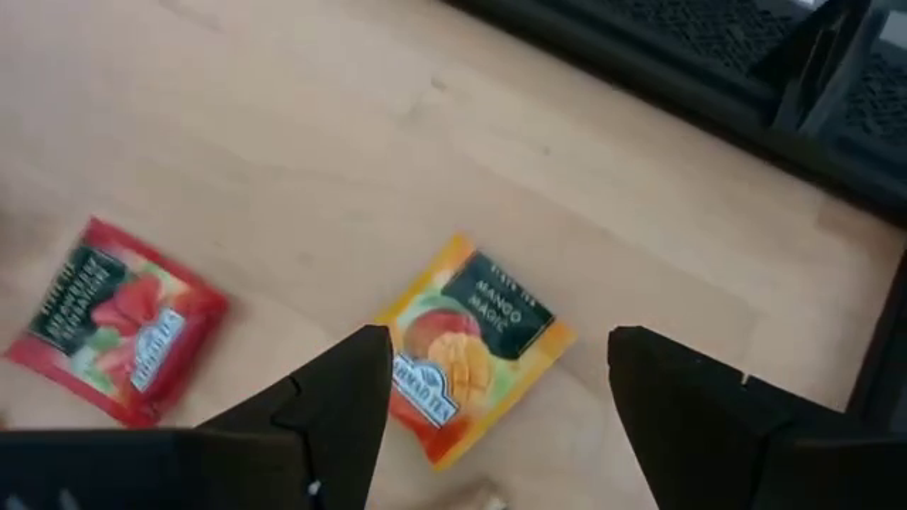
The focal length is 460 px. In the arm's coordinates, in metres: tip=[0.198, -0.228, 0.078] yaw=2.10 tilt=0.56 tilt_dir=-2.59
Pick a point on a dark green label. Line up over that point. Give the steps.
Dark green label: pixel (512, 316)
Going straight down, the gripper lands at: (485, 341)
Error right in the image ≈ 0.011 m
Error up in the image ≈ 0.010 m
Image right, in the arm's axes = (cos(yaw), sin(yaw)) = (cos(2.10), sin(2.10)) = (-0.505, 0.863)
Image up, in the arm's axes = (-sin(yaw), cos(yaw)) = (-0.863, -0.505)
Move = error right × image right + error up × image up = 0.011 × (-0.505, 0.863) + 0.010 × (-0.863, -0.505) = (-0.014, 0.004) m
Target = tip + move = (0.198, -0.228) + (-0.014, 0.004) = (0.184, -0.224) m
Length of the move = √((-0.014)² + 0.004²) = 0.015 m
Lined up already (within 0.02 m)? 0.015 < 0.02, so yes
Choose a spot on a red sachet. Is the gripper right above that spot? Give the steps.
Red sachet: pixel (124, 323)
Going straight down, the gripper lands at: (485, 341)
Error right in the image ≈ -0.145 m
Error up in the image ≈ 0.005 m
Image right, in the arm's axes = (cos(yaw), sin(yaw)) = (cos(2.10), sin(2.10)) = (-0.505, 0.863)
Image up, in the arm's axes = (-sin(yaw), cos(yaw)) = (-0.863, -0.505)
Move = error right × image right + error up × image up = -0.145 × (-0.505, 0.863) + 0.005 × (-0.863, -0.505) = (0.069, -0.128) m
Target = tip + move = (0.198, -0.228) + (0.069, -0.128) = (0.267, -0.356) m
Length of the move = √(0.069² + (-0.128)²) = 0.145 m
Lined up (within 0.02 m)? 0.145 ≥ 0.02, so no
